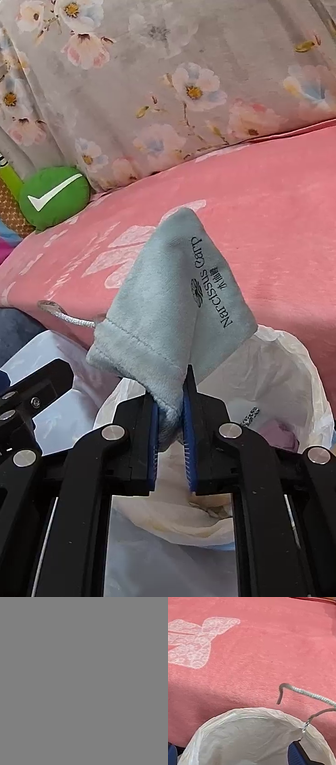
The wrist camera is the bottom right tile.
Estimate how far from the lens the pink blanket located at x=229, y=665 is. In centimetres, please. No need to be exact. The pink blanket located at x=229, y=665 appears at a camera distance of 40 cm.
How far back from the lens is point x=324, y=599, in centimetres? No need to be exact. Point x=324, y=599 appears at a camera distance of 79 cm.
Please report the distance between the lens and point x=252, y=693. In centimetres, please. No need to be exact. The z-distance from the camera to point x=252, y=693 is 35 cm.
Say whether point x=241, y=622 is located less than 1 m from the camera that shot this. Yep.
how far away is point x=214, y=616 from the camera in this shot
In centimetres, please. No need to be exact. From the viewpoint of this photo, point x=214, y=616 is 59 cm away.
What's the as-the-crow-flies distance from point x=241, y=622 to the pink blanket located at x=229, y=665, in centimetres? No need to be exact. Between point x=241, y=622 and the pink blanket located at x=229, y=665, the distance is 22 cm.
